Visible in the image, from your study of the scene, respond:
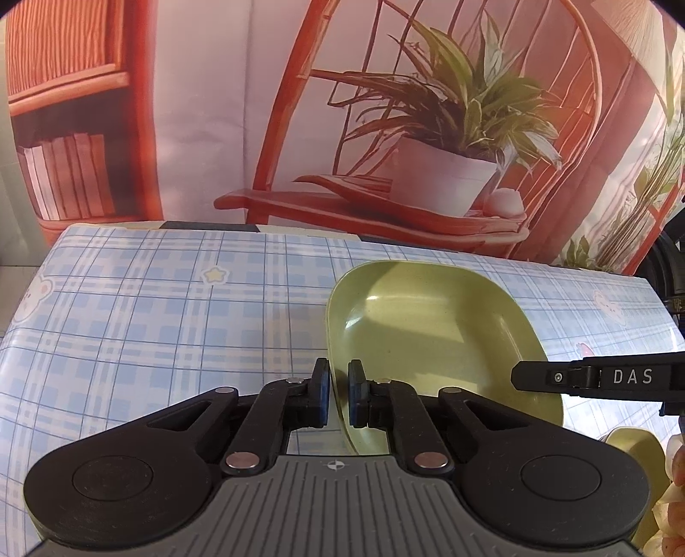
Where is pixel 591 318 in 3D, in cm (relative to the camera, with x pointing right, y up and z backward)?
(29.2, -3.4, -27.9)

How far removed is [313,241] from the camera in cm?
26.4

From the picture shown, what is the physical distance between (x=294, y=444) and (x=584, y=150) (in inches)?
20.03

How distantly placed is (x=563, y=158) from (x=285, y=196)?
386mm

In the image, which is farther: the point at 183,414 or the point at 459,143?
the point at 459,143

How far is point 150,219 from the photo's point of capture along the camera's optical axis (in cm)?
31.1

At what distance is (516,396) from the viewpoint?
170 millimetres

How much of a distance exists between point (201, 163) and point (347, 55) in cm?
18.0

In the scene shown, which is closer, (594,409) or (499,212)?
(594,409)

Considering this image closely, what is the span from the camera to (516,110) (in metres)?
0.280

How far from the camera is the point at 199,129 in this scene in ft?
0.864

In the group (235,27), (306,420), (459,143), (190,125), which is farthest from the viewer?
(459,143)

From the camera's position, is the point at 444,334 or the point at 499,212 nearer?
the point at 444,334

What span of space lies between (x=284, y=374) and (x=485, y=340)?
132 millimetres

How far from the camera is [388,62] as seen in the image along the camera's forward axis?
239 mm

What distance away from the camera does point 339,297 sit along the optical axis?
0.177 metres

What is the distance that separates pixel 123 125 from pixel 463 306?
340 millimetres

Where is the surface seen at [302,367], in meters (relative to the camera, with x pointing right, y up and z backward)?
(-0.019, -0.044, -0.179)

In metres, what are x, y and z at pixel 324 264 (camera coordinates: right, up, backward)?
(-0.009, 0.019, -0.245)

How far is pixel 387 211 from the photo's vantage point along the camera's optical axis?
1.225 ft

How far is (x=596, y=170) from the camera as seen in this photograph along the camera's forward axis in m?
0.359

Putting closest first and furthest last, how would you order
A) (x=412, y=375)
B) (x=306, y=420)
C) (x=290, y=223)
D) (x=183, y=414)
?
1. (x=183, y=414)
2. (x=306, y=420)
3. (x=412, y=375)
4. (x=290, y=223)

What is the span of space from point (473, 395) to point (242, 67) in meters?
0.297
